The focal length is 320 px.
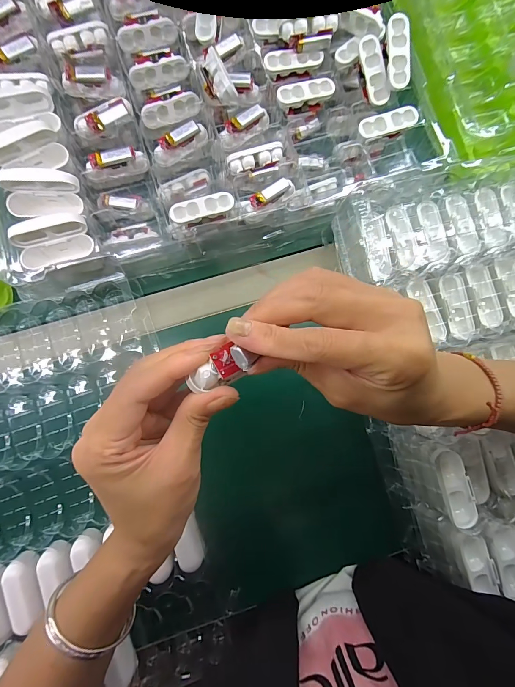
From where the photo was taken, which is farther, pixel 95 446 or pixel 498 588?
pixel 498 588

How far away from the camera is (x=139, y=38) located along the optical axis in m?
0.344

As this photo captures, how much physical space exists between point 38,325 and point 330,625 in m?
0.381

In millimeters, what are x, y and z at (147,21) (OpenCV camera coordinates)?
(-117, -342, 340)

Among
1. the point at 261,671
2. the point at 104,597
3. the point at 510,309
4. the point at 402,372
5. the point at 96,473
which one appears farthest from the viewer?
the point at 510,309

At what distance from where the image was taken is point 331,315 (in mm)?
156

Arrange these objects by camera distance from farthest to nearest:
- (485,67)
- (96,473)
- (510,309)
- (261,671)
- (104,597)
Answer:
(485,67) > (510,309) > (261,671) > (104,597) > (96,473)

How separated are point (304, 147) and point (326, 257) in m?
0.134

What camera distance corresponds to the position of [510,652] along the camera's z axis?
6.28 inches

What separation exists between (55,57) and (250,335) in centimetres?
40.7

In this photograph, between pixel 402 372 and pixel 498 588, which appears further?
pixel 498 588

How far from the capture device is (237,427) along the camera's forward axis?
343 mm

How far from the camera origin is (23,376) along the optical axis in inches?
13.08

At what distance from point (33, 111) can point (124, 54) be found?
0.411 feet

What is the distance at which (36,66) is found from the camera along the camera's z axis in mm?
338

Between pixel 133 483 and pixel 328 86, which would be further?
pixel 328 86

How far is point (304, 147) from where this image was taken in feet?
1.217

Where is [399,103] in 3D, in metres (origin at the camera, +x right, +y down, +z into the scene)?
(0.157, -0.266, 0.353)

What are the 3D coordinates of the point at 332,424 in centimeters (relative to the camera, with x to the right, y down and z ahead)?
(8.3, 8.9, 35.0)

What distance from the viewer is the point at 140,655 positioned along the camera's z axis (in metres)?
0.309

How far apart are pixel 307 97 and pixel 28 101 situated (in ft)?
0.905

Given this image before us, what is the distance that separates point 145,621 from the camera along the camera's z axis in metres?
0.329

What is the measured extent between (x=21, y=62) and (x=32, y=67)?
0.010 meters
